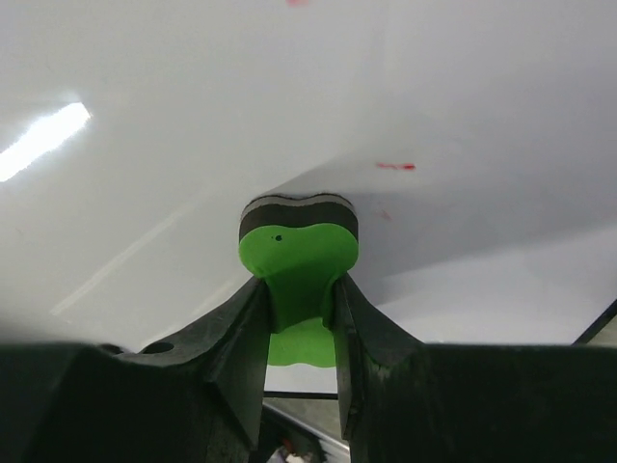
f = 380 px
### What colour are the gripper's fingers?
The gripper's fingers are black.

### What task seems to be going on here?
The gripper seems to be wiping red marks off a white surface.

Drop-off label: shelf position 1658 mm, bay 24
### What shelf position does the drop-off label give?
The label gives a shelf position of 1658 mm.

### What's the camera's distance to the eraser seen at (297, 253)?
0.118 m

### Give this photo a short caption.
Gripper holding an eraser on a whiteboard

